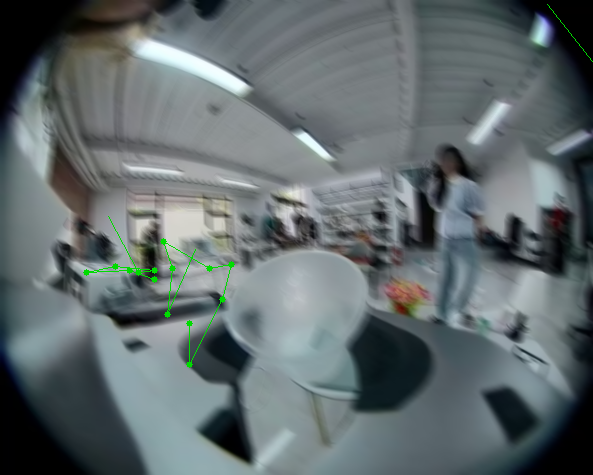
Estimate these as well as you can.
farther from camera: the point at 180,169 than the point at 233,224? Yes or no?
No
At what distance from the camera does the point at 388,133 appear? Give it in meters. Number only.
2.19
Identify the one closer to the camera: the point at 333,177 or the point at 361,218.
point at 361,218
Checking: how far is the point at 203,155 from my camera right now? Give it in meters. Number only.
2.63
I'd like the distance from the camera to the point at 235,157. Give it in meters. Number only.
3.02
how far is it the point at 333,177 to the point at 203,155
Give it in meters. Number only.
3.69
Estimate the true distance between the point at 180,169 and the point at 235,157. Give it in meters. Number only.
1.31
